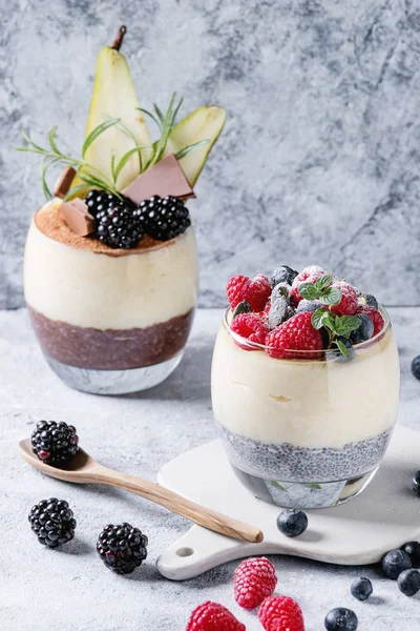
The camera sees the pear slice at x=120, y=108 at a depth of 0.790 m.
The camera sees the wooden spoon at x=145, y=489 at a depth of 0.689 m.
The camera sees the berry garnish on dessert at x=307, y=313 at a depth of 0.644 m.
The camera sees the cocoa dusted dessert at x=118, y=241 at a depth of 0.753 m.
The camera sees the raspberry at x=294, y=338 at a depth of 0.643 m.
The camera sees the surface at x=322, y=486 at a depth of 0.677 m.
